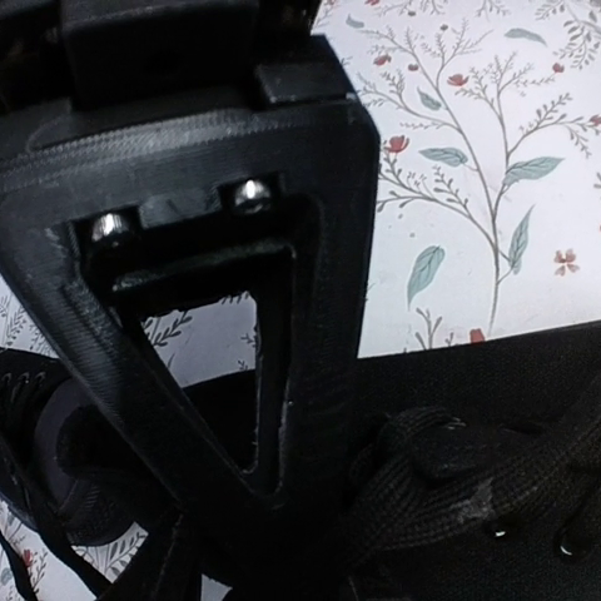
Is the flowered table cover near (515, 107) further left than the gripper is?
no
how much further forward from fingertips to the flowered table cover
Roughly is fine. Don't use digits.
one hundred twenty-five millimetres
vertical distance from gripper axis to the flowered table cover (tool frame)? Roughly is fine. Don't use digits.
up ninety-seven millimetres
